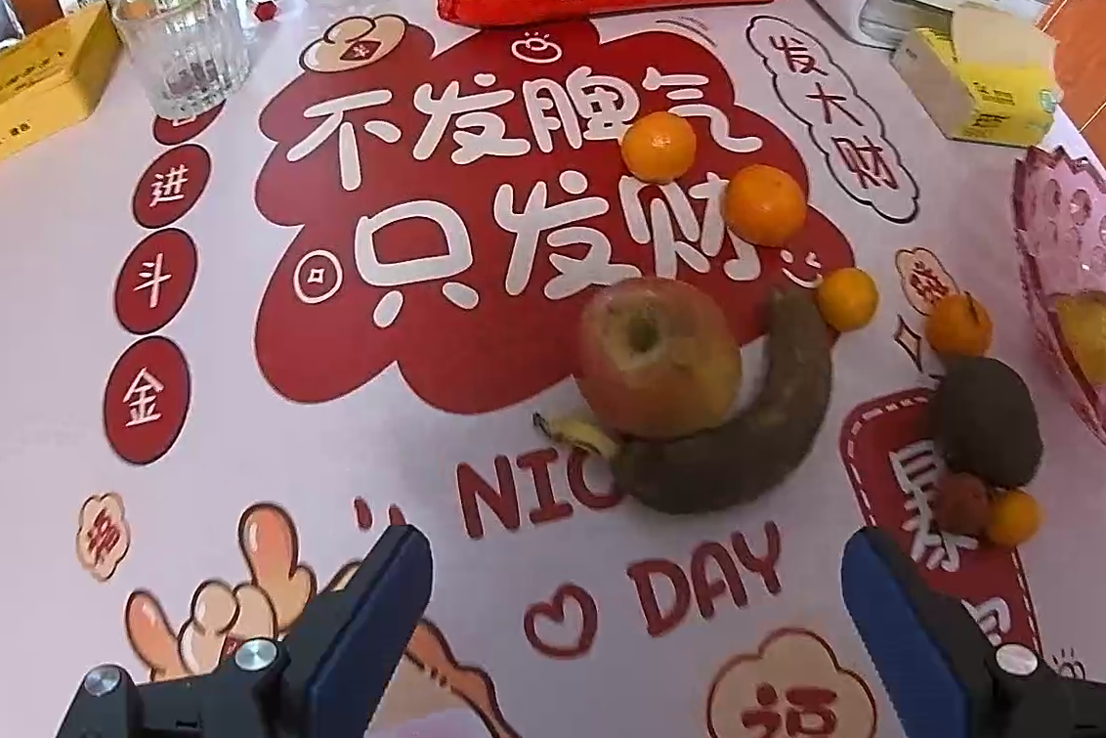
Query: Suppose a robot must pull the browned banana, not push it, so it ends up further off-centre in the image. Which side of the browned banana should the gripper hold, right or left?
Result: right
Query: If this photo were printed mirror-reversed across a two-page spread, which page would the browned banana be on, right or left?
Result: left
